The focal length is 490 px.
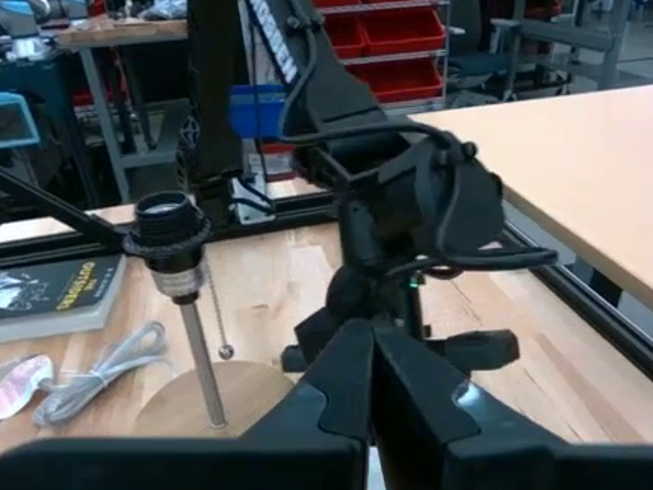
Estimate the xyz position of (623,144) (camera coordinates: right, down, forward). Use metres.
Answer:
(0.519, -0.175, 0.842)

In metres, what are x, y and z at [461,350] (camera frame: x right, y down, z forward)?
(0.089, 0.069, 0.320)

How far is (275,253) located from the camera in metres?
0.657

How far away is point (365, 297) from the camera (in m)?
0.340

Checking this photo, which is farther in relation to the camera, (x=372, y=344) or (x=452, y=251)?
(x=452, y=251)

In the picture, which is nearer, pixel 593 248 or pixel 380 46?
pixel 593 248

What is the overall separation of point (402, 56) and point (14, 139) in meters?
2.171

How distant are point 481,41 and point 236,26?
3544 mm

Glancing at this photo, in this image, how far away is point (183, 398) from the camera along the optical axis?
15.87 inches

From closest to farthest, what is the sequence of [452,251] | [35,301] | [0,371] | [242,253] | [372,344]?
[372,344] → [452,251] → [0,371] → [35,301] → [242,253]

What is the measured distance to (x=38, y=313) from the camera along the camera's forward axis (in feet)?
1.691

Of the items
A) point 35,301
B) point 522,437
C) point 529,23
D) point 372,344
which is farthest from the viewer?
point 529,23

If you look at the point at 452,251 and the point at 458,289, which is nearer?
the point at 452,251

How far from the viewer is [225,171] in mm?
613

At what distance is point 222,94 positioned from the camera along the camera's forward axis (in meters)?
0.530

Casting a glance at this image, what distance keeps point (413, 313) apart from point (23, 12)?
2.903 metres

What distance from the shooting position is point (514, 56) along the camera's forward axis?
3.484 metres

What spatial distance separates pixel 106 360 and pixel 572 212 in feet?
1.922

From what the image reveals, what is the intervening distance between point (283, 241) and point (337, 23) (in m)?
2.681

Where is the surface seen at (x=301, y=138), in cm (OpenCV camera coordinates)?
(-1.8, -7.7, 35.4)

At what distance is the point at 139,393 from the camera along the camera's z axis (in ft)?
1.451

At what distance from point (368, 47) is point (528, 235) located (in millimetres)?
2599

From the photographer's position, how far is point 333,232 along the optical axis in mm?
698
